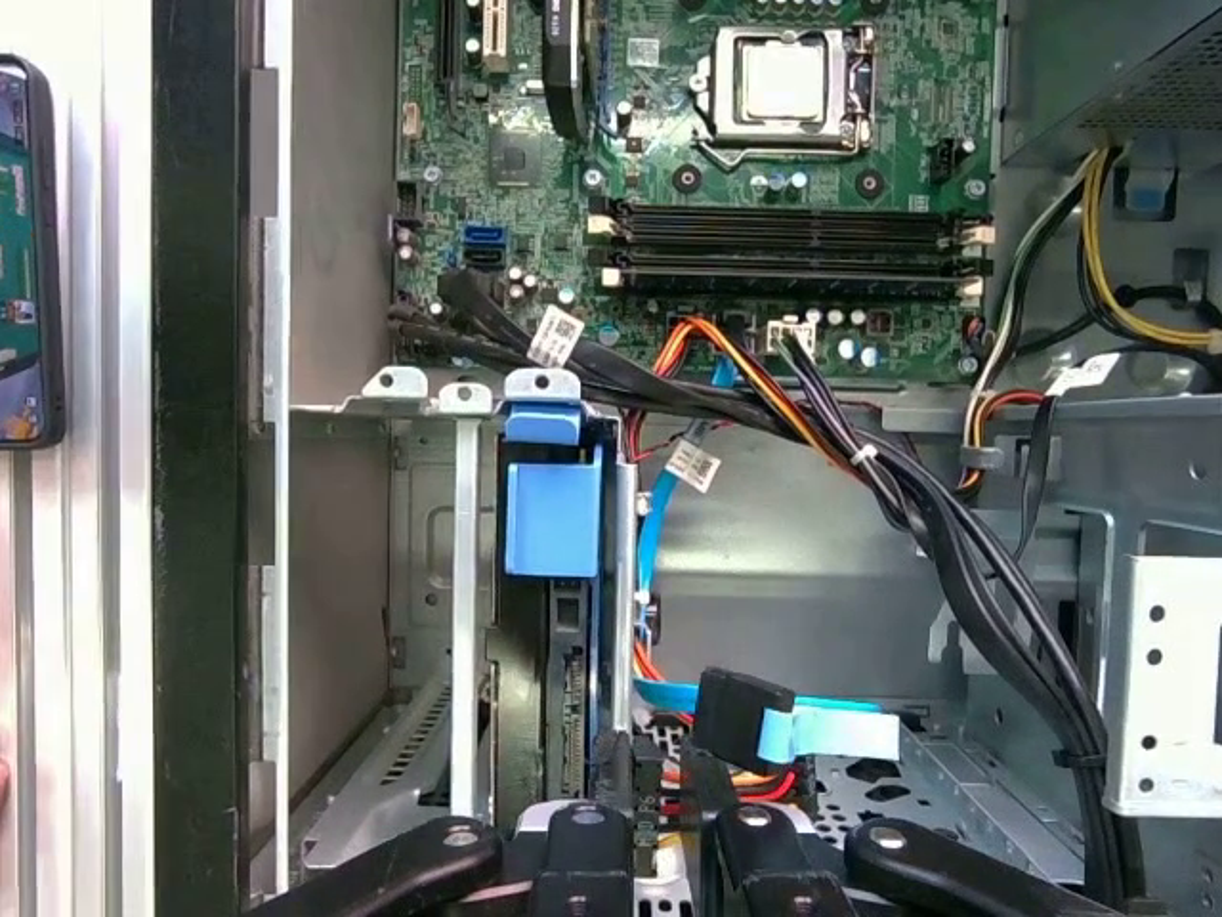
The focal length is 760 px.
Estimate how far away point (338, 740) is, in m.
0.25
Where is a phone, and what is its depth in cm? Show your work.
Pixel: (31, 339)
Endpoints: (32, 65), (32, 447)
Span in pixels = 447 − 65 = 382 px
Actual span ≈ 16.1 cm
Distance from the camera = focal length × actual span ÷ span in pixels = 760 × 16.1 ÷ 382 = 32.0 cm
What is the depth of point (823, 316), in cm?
30.8
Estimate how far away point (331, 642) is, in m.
0.25
